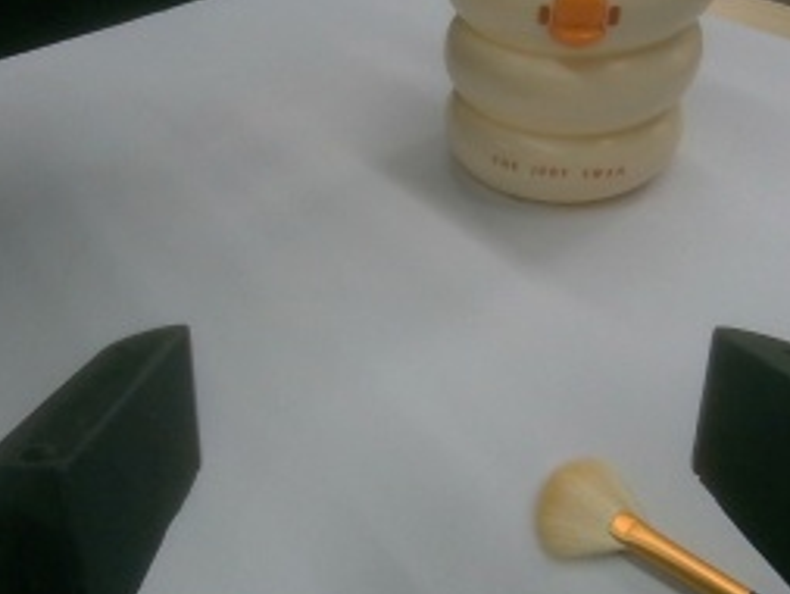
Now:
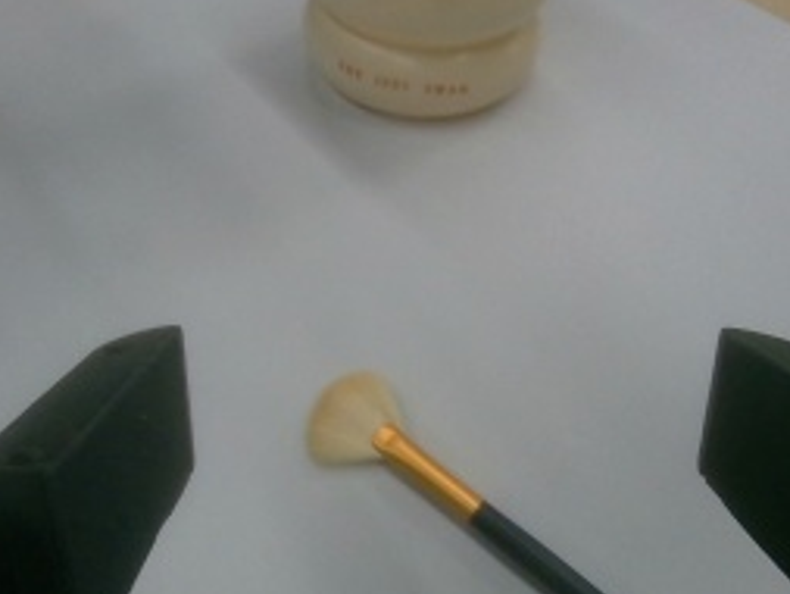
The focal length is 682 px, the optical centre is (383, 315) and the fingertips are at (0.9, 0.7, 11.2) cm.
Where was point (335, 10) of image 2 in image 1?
[484, 108]
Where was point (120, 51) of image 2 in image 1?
[270, 163]
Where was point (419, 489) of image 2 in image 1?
[671, 581]
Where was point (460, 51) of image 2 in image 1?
[606, 137]
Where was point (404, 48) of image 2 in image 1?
[556, 137]
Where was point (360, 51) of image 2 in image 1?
[513, 143]
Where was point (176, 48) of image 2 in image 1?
[322, 156]
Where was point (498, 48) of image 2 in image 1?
[643, 132]
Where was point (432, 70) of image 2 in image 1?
[585, 156]
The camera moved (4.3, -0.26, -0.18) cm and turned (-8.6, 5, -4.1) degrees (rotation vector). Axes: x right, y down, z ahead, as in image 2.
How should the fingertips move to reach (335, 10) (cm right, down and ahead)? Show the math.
Same point in image 1: (484, 108)
Lens distortion: small
Without the rotation = (484, 108) rotated by (8.6, -5, 4.1) degrees = (447, -1)
Disparity in x = 447 − 335 = 112 px
Pixels from centre = 447 − 383 = 64 px
Depth = (focal length × move right − pixels from centre × move ahead) ÷ disparity = (682 × 4.3 − 64 × (-0.18)) ÷ 112 = (2932.6 − (-11.52)) ÷ 112 = 2944.12 ÷ 112 = 26.3 cm
Right of the camera = (x − centre x) × depth ÷ focal length = (335 − 383) × 26.3 ÷ 682 = -1.9 cm
Down from the camera = (y − centre y) × depth ÷ focal length = (10 − 315) × 26.3 ÷ 682 = -11.8 cm
From the fingertips = (right, down, depth) − fingertips = (-1.9, -11.8, 26.3) − (0.9, 0.7, 11.2) = (-2.8, -12.5, 15.1) cm
Is that point where the fingertips would close? no
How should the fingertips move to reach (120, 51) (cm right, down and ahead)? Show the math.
Same point in image 1: (270, 163)
Lens distortion: small
Without the rotation = (270, 163) rotated by (8.6, -5, 4.1) degrees = (217, 36)
Disparity in x = 217 − 120 = 97 px
Pixels from centre = 217 − 383 = -166 px
Depth = (focal length × move right − pixels from centre × move ahead) ÷ disparity = (682 × 4.3 − (-166) × (-0.18)) ÷ 97 = (2932.6 − 29.88) ÷ 97 = 2902.72 ÷ 97 = 29.9 cm
Right of the camera = (x − centre x) × depth ÷ focal length = (120 − 383) × 29.9 ÷ 682 = -11.5 cm
Down from the camera = (y − centre y) × depth ÷ focal length = (51 − 315) × 29.9 ÷ 682 = -11.6 cm
From the fingertips = (right, down, depth) − fingertips = (-11.5, -11.6, 29.9) − (0.9, 0.7, 11.2) = (-12.4, -12.3, 18.7) cm
Is that point where the fingertips would close? no
